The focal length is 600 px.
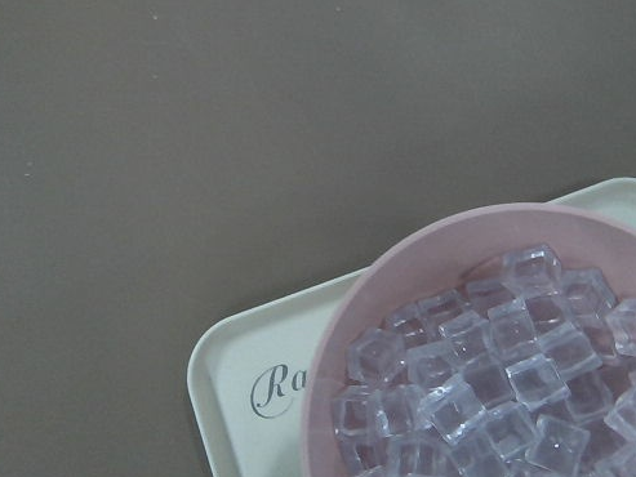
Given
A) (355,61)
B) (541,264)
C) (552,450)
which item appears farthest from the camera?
(355,61)

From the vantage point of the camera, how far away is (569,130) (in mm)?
378

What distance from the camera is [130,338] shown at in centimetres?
36.7

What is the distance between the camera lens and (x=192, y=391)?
34.5 cm

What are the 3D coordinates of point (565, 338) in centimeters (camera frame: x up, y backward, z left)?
(-5.1, -29.9, -12.5)

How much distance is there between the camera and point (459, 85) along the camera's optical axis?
388 mm

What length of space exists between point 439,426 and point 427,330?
0.050m

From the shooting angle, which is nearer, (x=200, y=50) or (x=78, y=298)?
(x=78, y=298)

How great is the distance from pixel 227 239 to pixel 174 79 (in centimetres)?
11.5

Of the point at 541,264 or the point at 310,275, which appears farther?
the point at 310,275

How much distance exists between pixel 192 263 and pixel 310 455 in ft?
0.531

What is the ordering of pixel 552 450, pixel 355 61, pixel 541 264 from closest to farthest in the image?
1. pixel 552 450
2. pixel 541 264
3. pixel 355 61

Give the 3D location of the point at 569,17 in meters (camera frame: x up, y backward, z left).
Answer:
(0.147, -0.394, -0.167)

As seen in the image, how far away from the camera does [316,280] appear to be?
1.207ft

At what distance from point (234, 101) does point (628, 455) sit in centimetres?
30.2

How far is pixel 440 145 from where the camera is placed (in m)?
0.381

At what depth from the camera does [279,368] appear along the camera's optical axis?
35.5 centimetres

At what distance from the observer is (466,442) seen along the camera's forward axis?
27.9cm

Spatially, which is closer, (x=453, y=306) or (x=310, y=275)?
(x=453, y=306)

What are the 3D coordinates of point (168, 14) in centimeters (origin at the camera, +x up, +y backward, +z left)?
(15.2, -41.0, 10.1)

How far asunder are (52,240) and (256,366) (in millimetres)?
152

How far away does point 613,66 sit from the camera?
0.385m

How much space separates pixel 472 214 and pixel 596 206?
0.461 feet
